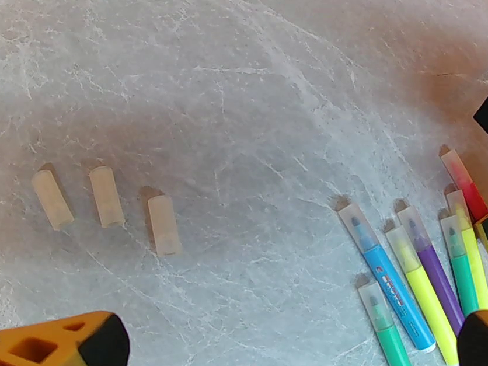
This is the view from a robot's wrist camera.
If a tag for the gripper must sit beside it facing away from the blue pen at (390, 281), should it go on the gripper's right or left side?

left

Is the gripper's left side, from the camera's view, the side facing the yellow pen at (398, 237)?

no

Suppose the translucent whitish pen cap at (351, 215) were carried across to the other side of the gripper. Would the gripper then be to the right of it, as the camera sees it?

yes

